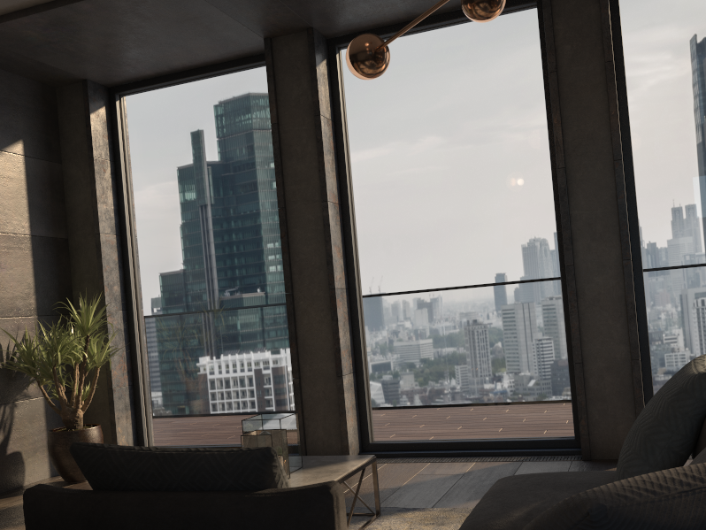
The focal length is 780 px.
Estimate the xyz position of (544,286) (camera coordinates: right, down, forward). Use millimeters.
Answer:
(1261, 142, 5158)

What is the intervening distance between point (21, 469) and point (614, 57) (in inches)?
192

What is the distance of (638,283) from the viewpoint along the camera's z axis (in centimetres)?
492

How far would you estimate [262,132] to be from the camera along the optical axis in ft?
19.4

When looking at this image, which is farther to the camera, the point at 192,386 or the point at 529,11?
the point at 192,386

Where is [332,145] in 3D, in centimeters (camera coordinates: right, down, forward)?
(-15, -84, 558)

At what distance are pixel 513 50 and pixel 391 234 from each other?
1462 mm

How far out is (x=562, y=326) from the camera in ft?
16.8

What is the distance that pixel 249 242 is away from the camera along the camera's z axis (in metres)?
5.93

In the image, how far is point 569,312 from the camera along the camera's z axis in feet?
16.6

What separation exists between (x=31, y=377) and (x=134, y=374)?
3.32 ft

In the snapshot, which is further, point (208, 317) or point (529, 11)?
point (208, 317)

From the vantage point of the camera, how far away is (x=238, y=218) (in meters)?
5.97

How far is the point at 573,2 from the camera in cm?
489

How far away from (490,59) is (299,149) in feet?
4.68

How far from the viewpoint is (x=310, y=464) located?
12.1 feet

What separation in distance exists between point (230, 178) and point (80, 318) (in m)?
1.55

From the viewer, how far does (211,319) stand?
603cm

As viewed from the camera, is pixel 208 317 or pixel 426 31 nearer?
pixel 426 31

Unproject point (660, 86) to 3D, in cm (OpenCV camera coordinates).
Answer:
(191, -111, 495)

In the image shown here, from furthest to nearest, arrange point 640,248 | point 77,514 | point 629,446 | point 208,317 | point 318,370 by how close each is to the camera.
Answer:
point 208,317, point 318,370, point 640,248, point 629,446, point 77,514

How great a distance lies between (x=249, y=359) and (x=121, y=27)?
2.48 meters

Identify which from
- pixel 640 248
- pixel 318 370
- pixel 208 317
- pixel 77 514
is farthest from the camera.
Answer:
pixel 208 317
